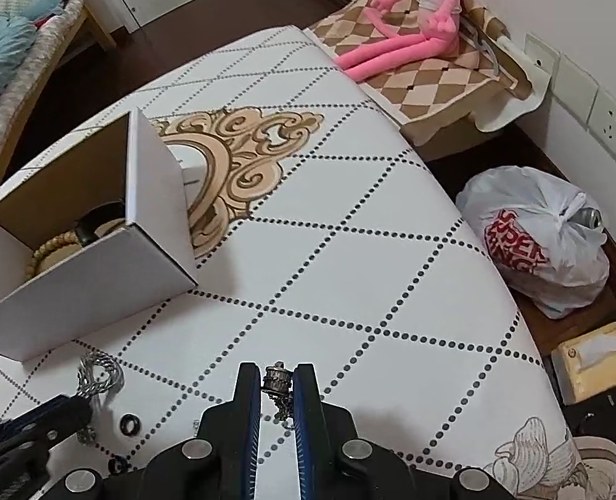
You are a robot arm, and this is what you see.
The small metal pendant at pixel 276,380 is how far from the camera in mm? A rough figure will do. 134
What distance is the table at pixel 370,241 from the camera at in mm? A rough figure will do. 215
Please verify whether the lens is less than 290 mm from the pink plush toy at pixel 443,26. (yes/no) no
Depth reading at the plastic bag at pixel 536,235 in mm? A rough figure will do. 455
